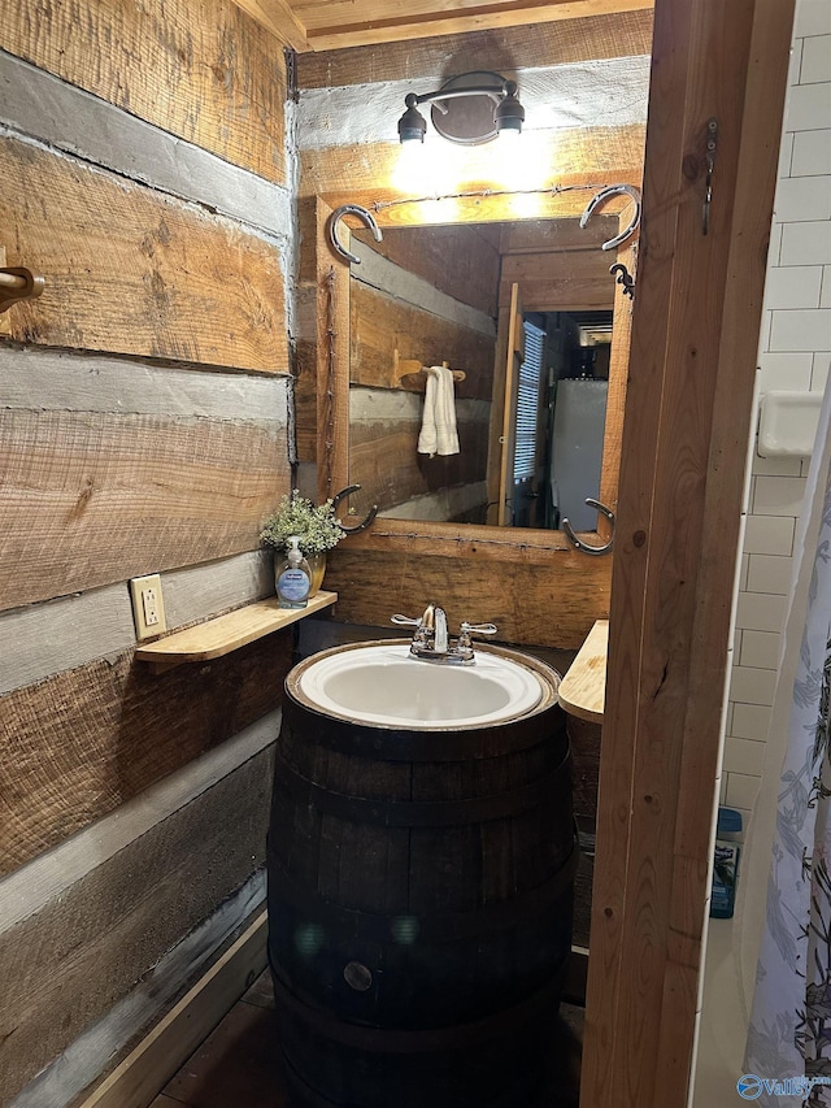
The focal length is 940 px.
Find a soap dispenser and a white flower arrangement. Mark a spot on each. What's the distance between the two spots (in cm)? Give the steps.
Soap dispenser: pixel (294, 578), depth: about 206.2 cm
White flower arrangement: pixel (303, 525), depth: about 212.6 cm
Offset across the image: about 11.9 cm
Depth offset = 212.6 - 206.2 = 6.4 cm
Distance = sqrt(offset across the image^2 + depth offset^2) = sqrt(11.9^2 + 6.4^2) = 13.5 cm
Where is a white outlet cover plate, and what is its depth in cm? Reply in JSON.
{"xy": [139, 607], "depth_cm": 175.8}
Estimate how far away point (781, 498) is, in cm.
186.5
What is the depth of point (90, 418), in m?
1.62
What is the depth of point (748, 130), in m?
1.21
